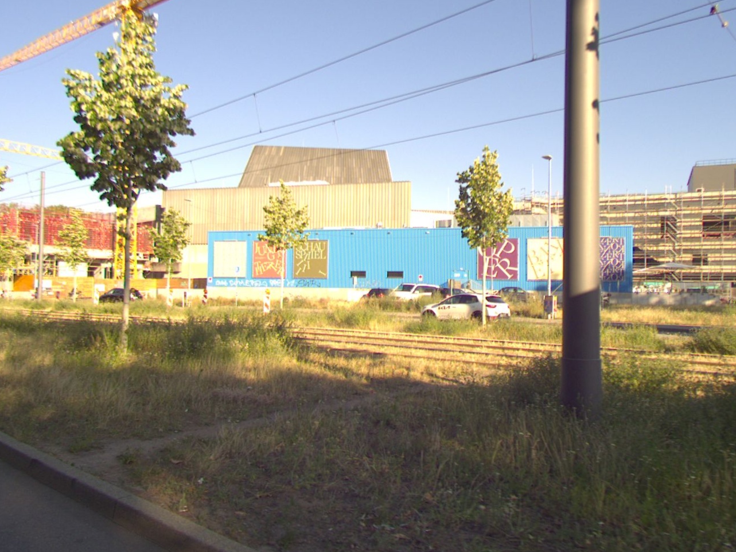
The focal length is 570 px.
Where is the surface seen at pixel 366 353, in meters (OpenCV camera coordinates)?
(-0.02, 1.60, 12.23)

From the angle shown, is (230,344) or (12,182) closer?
(230,344)

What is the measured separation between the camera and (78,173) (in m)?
10.1

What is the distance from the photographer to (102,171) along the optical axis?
10.2 m

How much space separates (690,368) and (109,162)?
953 cm

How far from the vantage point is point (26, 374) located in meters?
8.38

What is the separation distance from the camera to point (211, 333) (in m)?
11.0

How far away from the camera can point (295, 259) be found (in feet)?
223

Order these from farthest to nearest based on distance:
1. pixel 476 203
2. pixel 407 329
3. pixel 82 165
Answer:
pixel 476 203
pixel 407 329
pixel 82 165

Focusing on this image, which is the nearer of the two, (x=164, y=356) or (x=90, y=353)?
(x=164, y=356)

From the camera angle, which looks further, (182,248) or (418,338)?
(182,248)

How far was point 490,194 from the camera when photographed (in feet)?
62.8

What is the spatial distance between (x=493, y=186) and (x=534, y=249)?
4319 cm

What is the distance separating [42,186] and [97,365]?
3974 cm

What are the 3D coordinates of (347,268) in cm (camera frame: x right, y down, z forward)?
(-229, -81, 6601)

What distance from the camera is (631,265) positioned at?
5725 cm

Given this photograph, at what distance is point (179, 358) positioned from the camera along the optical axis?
10204 millimetres

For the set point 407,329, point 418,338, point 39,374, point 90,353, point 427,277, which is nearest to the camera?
point 39,374

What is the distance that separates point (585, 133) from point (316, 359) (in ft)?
22.9

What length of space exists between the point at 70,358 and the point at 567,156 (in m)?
8.75

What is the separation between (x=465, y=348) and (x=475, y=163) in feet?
25.2

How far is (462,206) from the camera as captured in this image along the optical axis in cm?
1938

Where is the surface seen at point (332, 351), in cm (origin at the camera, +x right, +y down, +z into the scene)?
(-70, 149, 1160)
